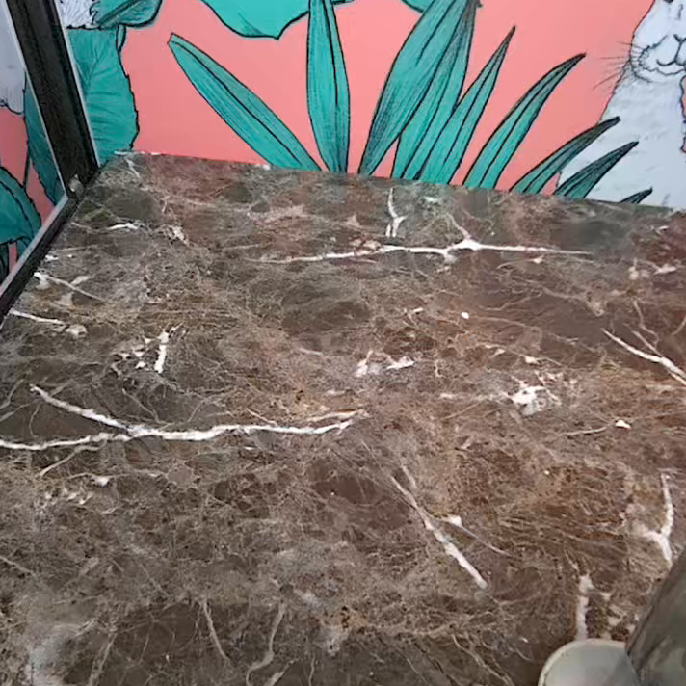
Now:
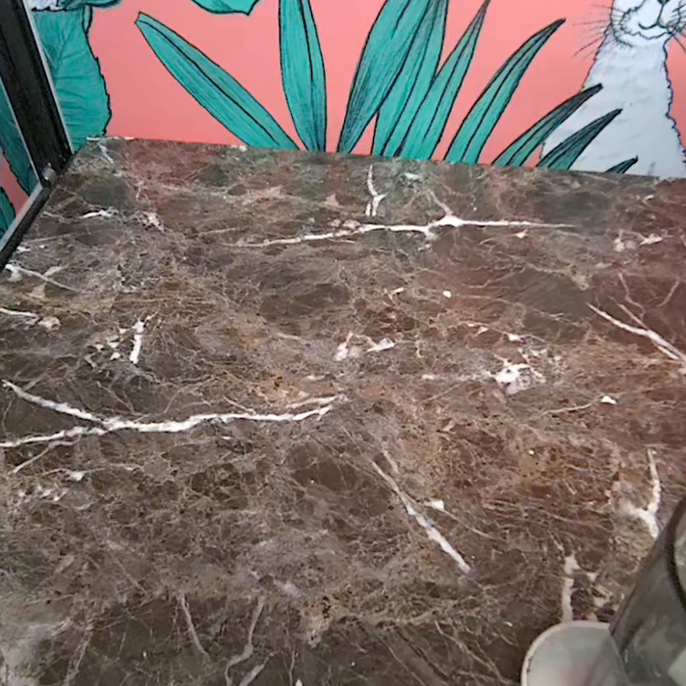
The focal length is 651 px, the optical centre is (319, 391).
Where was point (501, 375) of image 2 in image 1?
[518, 396]
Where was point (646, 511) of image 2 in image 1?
[659, 533]
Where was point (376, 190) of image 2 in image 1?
[396, 212]
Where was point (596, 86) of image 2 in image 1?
[614, 118]
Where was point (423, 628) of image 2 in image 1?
[440, 641]
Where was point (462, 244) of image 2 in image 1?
[480, 267]
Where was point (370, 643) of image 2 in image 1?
[388, 653]
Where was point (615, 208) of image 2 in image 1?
[629, 237]
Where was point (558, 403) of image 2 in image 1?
[573, 425]
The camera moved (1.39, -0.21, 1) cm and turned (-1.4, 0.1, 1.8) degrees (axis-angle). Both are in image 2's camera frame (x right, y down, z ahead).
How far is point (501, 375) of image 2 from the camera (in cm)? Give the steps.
In image 1: (518, 396)
Lens distortion: small
Without the rotation = (518, 396) rotated by (1.4, -0.1, -1.8) degrees = (517, 374)
Disparity in x = 517 − 501 = 16 px
Pixels from centre = 517 − 319 = 198 px
Depth = (focal length × move right − pixels from centre × move ahead) / disparity = (651 × 1.39 − 198 × 1) / 16 = (904.89 − 198) / 16 = 706.89 / 16 = 44.2 cm
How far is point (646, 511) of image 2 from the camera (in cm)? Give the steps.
In image 1: (659, 533)
Lens distortion: small, but non-square pixels can throw off triangulation
Depth by eye ≈ 38.3 cm
